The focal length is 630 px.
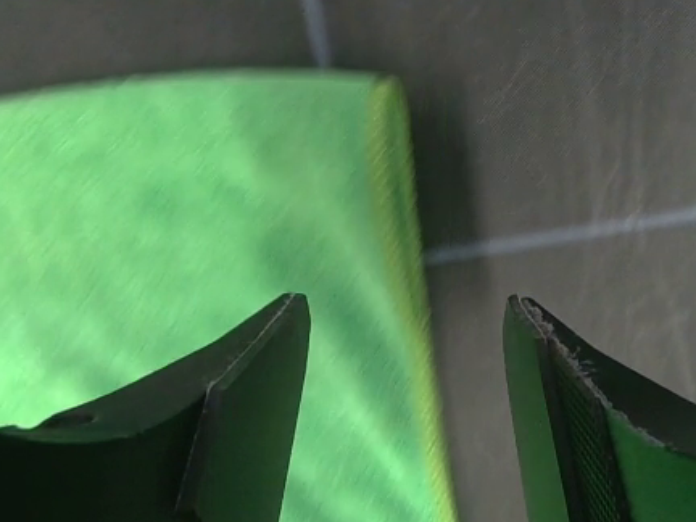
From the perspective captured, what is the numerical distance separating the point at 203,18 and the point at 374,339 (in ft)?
0.338

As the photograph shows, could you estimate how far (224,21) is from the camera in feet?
0.570

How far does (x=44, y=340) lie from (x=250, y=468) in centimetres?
13.6

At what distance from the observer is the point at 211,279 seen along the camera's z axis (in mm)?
195

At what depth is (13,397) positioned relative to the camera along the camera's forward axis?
218mm

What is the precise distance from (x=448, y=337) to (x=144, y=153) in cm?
10.4

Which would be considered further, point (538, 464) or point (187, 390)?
point (538, 464)

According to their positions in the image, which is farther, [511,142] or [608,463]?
[511,142]

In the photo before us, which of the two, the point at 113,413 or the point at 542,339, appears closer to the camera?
the point at 113,413

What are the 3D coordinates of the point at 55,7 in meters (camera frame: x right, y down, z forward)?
(-0.081, -0.071, 0.181)

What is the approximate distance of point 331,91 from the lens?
0.570 ft

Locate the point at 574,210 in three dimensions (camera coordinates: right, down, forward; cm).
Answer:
(6.4, -1.4, 17.2)

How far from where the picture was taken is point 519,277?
18.0 centimetres

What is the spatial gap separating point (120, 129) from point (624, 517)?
16.7 centimetres

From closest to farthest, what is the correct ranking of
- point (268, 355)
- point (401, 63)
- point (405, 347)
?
1. point (268, 355)
2. point (401, 63)
3. point (405, 347)

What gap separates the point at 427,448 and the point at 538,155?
0.096 meters

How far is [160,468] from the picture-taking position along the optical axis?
65mm

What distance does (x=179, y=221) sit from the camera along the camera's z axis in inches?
7.59

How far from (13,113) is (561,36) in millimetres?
157

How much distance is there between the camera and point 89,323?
20.6 centimetres

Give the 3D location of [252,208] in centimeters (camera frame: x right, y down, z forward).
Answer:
(-2.8, -1.5, 18.8)

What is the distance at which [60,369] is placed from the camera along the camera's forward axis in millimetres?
213

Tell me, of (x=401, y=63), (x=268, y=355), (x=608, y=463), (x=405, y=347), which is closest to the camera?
(x=608, y=463)
